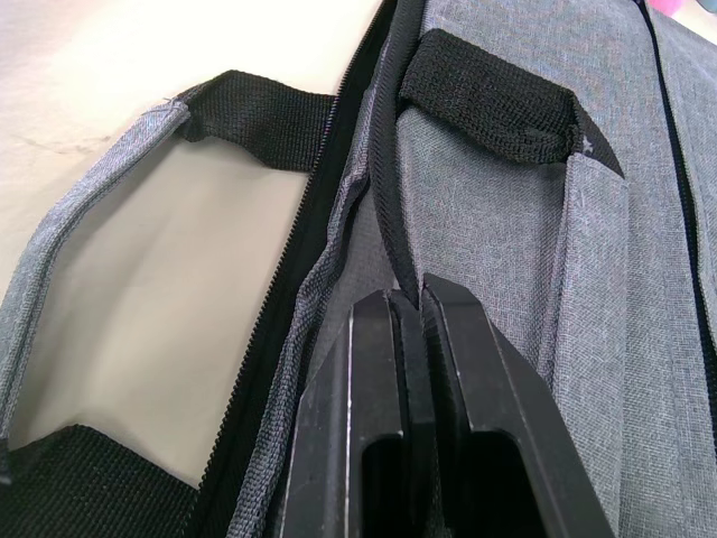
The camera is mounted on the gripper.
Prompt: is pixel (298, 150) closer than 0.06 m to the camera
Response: No.

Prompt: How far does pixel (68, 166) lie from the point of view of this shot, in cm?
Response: 12.1 cm.

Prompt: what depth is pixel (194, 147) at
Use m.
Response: 0.134 m.

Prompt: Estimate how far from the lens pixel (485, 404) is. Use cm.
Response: 5.9 cm.

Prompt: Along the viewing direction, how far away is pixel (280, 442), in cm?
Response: 9.1 cm.

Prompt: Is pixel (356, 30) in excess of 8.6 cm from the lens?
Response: Yes.

